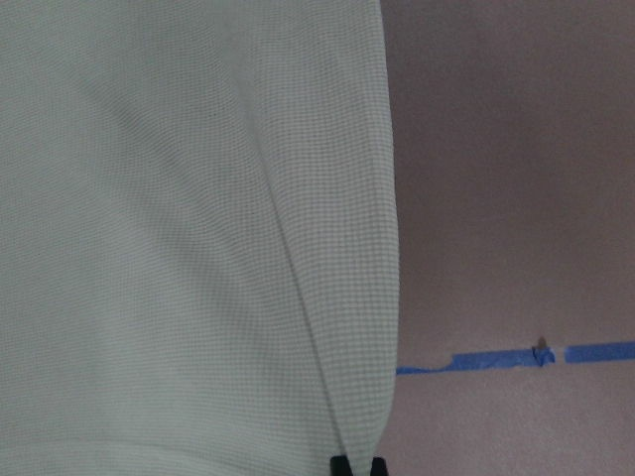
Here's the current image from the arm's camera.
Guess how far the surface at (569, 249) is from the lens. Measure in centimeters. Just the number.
24.4
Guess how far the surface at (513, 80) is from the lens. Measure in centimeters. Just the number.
24.1
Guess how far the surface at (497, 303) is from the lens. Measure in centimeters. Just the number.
25.2
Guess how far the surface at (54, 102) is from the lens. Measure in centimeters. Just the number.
27.6
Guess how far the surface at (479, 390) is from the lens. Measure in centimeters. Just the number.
25.7
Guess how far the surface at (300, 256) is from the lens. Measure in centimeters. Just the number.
18.4
